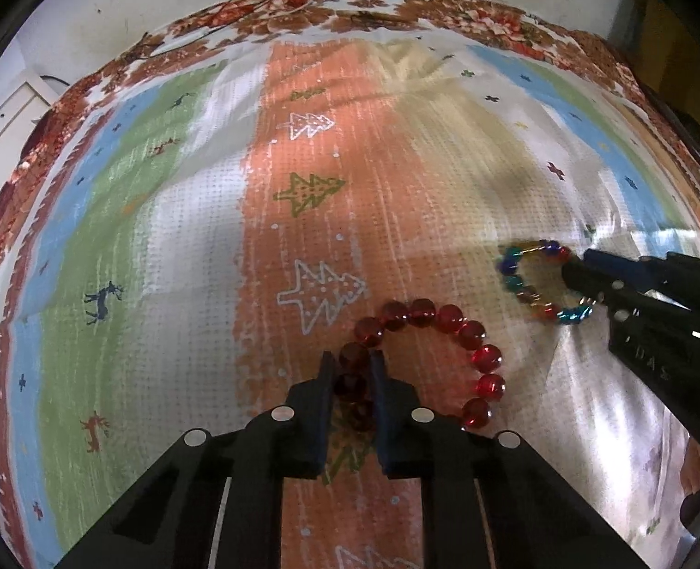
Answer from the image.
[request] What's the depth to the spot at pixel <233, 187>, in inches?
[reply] I'd estimate 7 in.
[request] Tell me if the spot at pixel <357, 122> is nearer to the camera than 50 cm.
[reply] Yes.
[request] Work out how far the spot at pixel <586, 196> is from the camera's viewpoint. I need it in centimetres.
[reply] Approximately 16 cm.
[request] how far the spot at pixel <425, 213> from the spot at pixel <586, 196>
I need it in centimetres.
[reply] Roughly 15 cm in a straight line.
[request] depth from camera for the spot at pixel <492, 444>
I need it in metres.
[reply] The camera is 0.06 m from the spot at pixel <492, 444>.
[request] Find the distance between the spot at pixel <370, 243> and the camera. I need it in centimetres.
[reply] It's 15 cm away.
